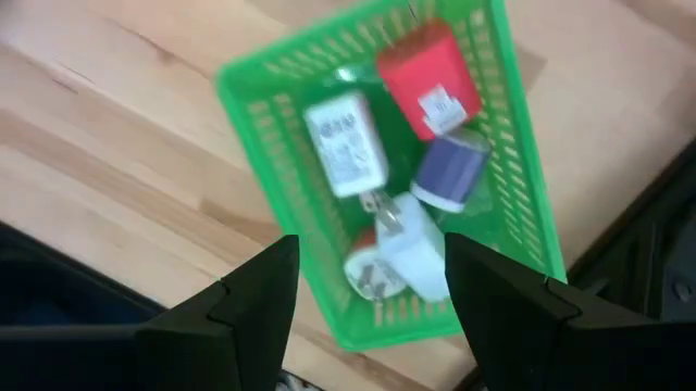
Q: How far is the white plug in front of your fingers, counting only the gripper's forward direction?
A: 2.3 inches.
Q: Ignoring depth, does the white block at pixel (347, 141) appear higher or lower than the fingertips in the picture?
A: Higher.
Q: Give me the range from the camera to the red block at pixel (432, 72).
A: 5.7 inches.
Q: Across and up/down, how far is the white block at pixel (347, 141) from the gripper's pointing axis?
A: 0.4 inches to the left, 0.8 inches up.
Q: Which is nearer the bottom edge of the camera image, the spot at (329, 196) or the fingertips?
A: The fingertips.
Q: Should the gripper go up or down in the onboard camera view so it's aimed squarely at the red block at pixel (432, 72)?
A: Up.
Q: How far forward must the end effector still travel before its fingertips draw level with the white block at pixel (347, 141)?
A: 2.6 inches.
